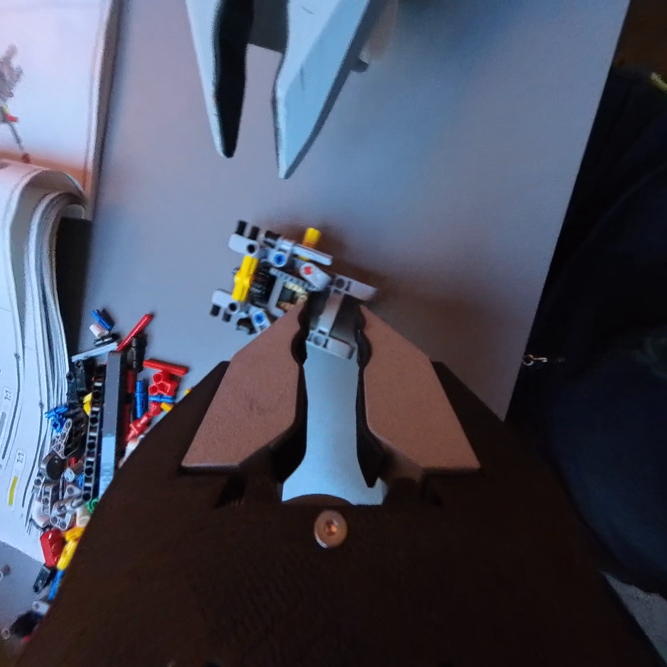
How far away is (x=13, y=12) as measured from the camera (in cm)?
20.0

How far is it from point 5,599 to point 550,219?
454 millimetres

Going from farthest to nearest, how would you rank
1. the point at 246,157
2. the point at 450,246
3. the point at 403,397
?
the point at 246,157
the point at 450,246
the point at 403,397

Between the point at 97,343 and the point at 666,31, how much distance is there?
131.7 cm

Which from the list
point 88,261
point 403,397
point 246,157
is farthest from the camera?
point 88,261

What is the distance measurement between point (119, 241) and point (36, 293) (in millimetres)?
58

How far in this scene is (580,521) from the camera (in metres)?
0.198

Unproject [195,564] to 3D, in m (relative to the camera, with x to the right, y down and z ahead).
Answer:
(-0.022, 0.038, 0.045)

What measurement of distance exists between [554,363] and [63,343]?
0.323 m

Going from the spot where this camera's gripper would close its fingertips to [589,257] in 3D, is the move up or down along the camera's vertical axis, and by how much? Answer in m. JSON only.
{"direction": "up", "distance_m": 0.030}

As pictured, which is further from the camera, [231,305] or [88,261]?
[88,261]

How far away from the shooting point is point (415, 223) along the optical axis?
0.507ft

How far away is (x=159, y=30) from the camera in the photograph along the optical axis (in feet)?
0.601

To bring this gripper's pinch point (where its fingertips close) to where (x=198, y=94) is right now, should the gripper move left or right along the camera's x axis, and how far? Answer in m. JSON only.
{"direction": "left", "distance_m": 0.086}

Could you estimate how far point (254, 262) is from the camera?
147 millimetres

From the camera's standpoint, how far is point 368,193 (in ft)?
0.522

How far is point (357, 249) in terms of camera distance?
0.528 feet

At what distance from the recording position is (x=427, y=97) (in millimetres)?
152

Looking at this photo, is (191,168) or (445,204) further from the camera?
(191,168)

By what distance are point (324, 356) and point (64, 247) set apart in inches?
8.10

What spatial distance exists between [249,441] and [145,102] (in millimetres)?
239

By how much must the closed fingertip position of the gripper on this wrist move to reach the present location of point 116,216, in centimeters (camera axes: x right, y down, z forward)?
(-14.9, -6.5, 4.0)

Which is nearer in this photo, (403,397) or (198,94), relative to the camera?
(403,397)

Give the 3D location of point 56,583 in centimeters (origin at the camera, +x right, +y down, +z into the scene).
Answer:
(-19.6, 17.6, 19.8)

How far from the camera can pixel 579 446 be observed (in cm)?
17.0

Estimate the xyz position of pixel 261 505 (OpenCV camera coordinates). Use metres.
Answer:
(-0.014, 0.033, 0.053)

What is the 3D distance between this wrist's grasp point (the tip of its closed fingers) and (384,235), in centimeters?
5.0
